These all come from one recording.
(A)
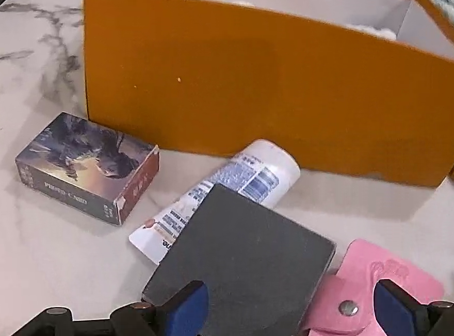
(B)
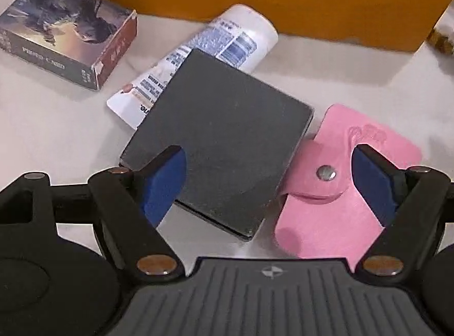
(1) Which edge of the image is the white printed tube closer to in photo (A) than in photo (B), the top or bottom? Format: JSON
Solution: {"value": "bottom"}
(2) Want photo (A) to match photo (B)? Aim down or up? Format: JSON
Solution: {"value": "down"}
